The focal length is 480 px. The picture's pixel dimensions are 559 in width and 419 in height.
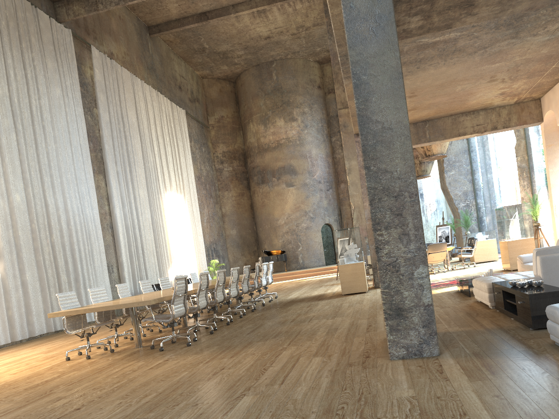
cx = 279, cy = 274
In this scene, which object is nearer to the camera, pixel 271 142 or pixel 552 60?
pixel 552 60

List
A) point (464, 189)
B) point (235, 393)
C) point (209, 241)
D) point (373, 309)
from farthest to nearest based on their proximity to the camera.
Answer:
1. point (209, 241)
2. point (464, 189)
3. point (373, 309)
4. point (235, 393)

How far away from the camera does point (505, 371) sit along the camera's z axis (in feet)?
11.7

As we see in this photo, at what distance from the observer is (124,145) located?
649 inches

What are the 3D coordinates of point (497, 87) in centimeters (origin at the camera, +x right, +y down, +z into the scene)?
(436, -374, 961)

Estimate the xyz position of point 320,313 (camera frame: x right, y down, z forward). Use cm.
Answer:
(73, 70, 848)

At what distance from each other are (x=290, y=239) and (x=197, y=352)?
65.2 ft

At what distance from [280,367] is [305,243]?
21265 millimetres

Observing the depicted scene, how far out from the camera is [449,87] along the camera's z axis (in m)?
9.17

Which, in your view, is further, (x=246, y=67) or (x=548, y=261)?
(x=246, y=67)

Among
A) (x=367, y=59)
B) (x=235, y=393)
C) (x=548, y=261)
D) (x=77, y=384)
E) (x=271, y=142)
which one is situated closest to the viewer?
(x=235, y=393)

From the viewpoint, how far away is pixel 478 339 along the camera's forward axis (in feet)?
15.5

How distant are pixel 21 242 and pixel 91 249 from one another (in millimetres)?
2842

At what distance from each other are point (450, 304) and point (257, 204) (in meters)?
20.5

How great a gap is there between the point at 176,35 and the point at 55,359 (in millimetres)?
18330

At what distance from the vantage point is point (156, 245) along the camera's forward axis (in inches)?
707

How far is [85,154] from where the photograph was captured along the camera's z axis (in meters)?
14.3

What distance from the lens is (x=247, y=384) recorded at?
4.25 metres

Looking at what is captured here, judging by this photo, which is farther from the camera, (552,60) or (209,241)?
(209,241)

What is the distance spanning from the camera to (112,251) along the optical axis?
15.2 metres

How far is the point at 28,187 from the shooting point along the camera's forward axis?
11.6m

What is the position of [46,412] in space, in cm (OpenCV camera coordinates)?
(-209, 124, 431)

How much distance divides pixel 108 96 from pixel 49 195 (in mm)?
5237
